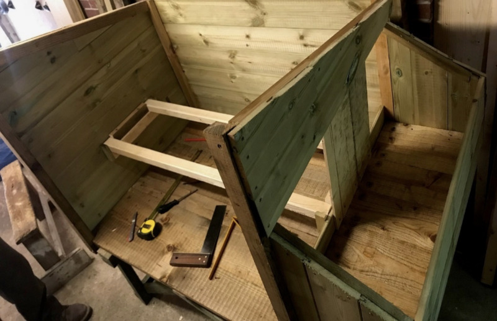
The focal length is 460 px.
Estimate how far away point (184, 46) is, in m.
1.833
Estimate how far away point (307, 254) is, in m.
0.960
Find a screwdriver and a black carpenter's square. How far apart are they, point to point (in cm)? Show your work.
Screwdriver: at (173, 203), depth ≈ 170.9 cm
Black carpenter's square: at (207, 246), depth ≈ 153.7 cm
Offset across the image ≈ 19.3 cm
Depth offset = 170.9 - 153.7 = 17.2 cm
Straight-line distance = √(offset across the image² + depth offset²) = √(19.3² + 17.2²) = 25.9 cm
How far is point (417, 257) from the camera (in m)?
1.258
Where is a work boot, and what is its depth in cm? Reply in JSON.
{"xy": [76, 312], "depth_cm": 199.3}
